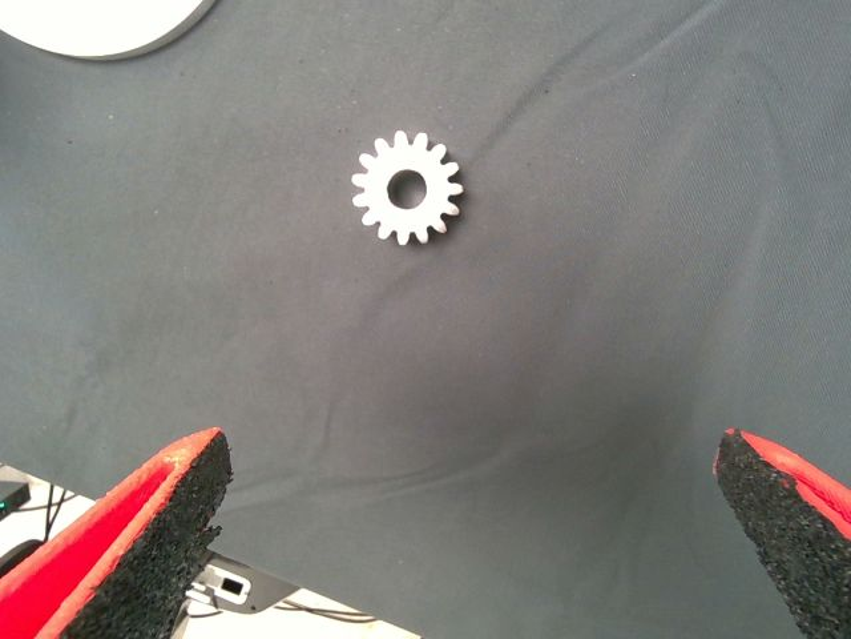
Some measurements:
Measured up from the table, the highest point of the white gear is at 2.4 cm.
